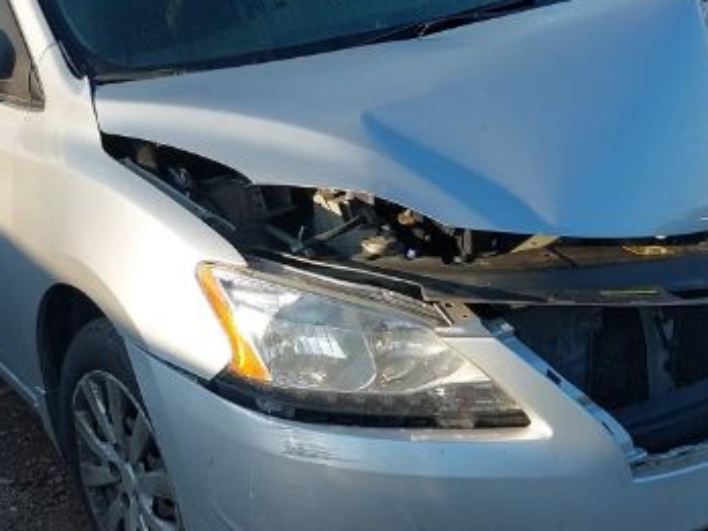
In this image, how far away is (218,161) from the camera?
8.68ft

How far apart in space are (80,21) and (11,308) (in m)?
0.74

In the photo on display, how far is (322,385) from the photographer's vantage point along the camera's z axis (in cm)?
239

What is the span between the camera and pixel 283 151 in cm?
258

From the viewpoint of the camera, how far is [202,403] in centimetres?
245

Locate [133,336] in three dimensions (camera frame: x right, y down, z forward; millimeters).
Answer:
(-443, 143, 2624)

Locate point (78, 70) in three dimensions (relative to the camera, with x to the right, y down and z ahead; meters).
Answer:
(-0.64, -0.45, 3.03)

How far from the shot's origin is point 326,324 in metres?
2.40

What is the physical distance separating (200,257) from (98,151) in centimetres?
49

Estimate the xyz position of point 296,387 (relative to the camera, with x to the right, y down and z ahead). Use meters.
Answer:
(-0.11, 0.22, 2.39)

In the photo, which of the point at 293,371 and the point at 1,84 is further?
the point at 1,84

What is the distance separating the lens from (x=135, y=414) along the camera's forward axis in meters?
2.79

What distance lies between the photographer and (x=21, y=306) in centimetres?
321

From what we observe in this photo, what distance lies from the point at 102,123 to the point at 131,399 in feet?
2.01

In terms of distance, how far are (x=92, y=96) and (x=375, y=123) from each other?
2.29ft

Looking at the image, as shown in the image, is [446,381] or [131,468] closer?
[446,381]

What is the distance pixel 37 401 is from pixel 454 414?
134 centimetres

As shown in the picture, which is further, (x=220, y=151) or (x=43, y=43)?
(x=43, y=43)

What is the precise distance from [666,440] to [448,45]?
1.12m

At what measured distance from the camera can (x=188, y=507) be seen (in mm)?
2549

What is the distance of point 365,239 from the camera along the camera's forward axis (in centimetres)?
265
